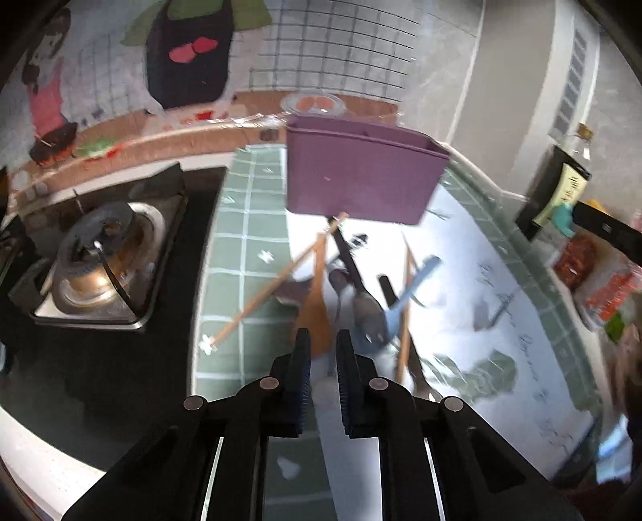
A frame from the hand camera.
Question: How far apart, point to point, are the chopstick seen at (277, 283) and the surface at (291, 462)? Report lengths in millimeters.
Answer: 150 millimeters

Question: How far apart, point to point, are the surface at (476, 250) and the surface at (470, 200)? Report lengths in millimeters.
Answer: 152 millimeters

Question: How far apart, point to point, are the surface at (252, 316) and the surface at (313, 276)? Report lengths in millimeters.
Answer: 69 millimeters

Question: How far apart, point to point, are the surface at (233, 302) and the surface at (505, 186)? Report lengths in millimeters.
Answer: 463 millimeters

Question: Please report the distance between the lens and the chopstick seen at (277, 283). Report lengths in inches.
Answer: 9 inches

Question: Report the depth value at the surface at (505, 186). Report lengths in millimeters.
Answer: 335 millimeters

